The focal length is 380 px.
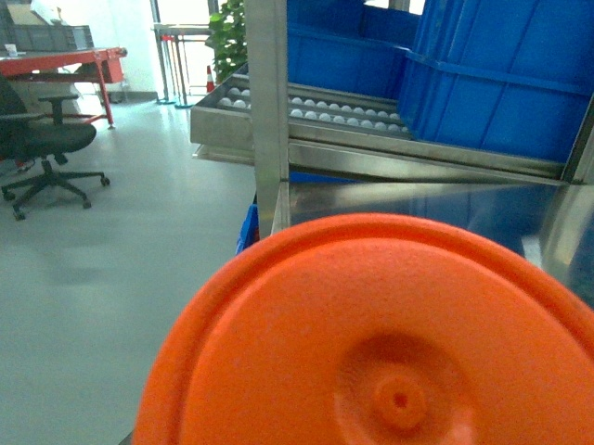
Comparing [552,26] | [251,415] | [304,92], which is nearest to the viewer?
[251,415]

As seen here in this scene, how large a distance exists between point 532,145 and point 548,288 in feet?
2.817

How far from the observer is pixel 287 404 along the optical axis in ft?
0.227

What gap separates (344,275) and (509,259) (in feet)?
0.122

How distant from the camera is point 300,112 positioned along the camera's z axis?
0.944m

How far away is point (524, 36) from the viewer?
694mm

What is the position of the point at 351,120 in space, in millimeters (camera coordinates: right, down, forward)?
(124, -283, 960)

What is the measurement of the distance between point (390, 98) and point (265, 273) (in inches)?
48.41

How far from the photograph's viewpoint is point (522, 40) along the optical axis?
0.696 m

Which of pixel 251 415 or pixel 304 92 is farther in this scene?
pixel 304 92

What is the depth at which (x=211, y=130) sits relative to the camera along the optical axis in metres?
0.729

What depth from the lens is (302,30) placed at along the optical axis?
1057mm

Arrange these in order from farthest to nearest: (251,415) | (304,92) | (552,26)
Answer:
(304,92) → (552,26) → (251,415)

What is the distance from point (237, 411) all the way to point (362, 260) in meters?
0.039

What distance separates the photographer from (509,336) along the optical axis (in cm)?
7.3

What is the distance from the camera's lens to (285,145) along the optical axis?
70.0cm

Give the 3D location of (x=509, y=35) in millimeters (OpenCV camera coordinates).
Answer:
(390, -369, 695)

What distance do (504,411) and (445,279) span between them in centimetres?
2.6

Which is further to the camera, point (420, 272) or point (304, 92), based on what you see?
point (304, 92)

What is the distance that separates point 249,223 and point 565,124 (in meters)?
0.832

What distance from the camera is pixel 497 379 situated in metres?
0.070

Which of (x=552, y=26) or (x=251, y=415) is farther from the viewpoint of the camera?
(x=552, y=26)

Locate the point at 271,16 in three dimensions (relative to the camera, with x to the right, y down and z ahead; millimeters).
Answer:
(-49, -338, 583)
